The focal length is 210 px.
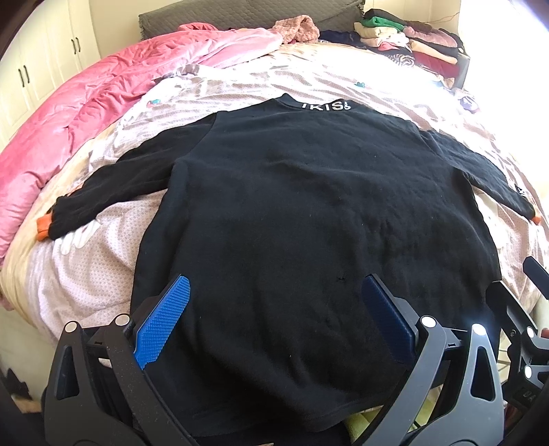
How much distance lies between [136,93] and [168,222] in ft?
2.213

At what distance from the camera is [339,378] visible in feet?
0.416

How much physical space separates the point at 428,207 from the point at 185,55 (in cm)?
90.3

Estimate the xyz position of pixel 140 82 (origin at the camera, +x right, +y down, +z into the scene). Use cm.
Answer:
(-47.8, -48.9, 52.3)

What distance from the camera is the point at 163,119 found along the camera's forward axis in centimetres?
37.1

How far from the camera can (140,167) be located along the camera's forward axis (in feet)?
0.833

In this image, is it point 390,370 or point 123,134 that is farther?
point 123,134

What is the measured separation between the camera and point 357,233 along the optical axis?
190 millimetres

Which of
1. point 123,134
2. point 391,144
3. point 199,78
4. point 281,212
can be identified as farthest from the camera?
point 199,78

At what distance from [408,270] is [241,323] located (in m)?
0.157

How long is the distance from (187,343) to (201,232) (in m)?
0.099

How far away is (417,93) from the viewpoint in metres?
0.486

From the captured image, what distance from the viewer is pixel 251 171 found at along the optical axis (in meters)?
0.238

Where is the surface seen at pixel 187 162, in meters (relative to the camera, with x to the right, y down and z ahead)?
(-0.106, -0.069, 0.236)

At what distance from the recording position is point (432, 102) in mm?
438

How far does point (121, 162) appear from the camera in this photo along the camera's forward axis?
272 mm

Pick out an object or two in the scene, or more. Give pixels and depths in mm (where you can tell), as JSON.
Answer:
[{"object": "pink quilt", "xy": [86, 113]}, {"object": "black long-sleeved sweater", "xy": [302, 206], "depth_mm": 208}]

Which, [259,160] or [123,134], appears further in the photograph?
[123,134]
